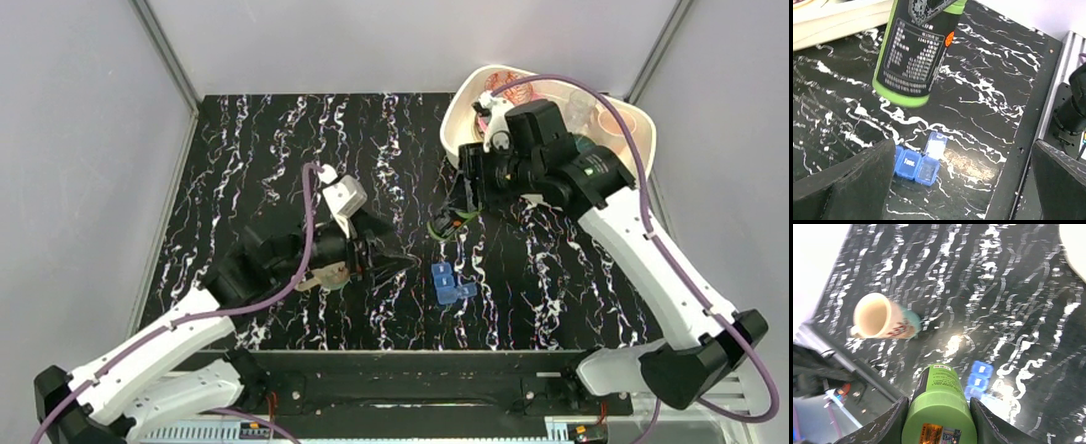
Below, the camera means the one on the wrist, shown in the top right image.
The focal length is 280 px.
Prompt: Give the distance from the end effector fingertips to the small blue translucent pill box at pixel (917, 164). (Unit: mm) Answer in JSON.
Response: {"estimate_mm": 268}

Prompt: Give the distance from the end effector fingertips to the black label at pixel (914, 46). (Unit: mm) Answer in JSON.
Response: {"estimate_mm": 89}

